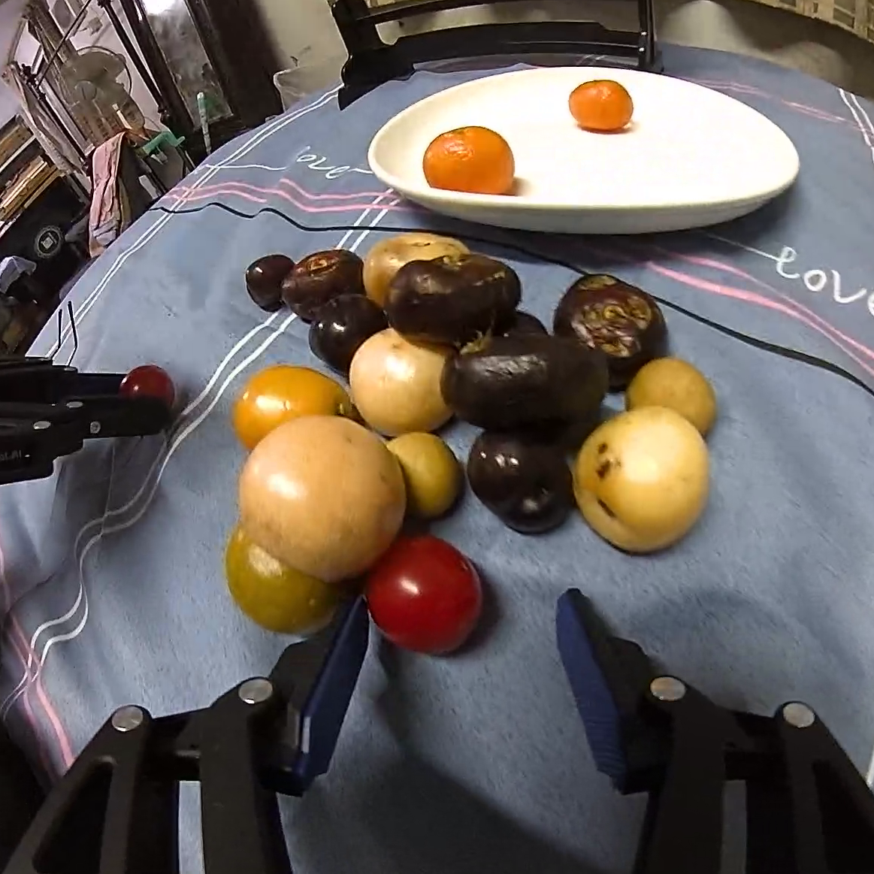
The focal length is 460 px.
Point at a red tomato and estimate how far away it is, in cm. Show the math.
Pixel: (422, 592)
Endpoints: (381, 557), (470, 637)
Apparent size = sqrt((470 - 381)**2 + (637 - 557)**2) = 120 px
Physical size ~ 3.0 cm
Distance = focal length * physical size / apparent size = 460 * 3.0 / 120 = 11.5 cm
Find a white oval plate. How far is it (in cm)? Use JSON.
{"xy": [695, 181], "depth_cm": 19.0}
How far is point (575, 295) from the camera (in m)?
0.150
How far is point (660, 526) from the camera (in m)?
0.105
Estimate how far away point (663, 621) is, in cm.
11.3
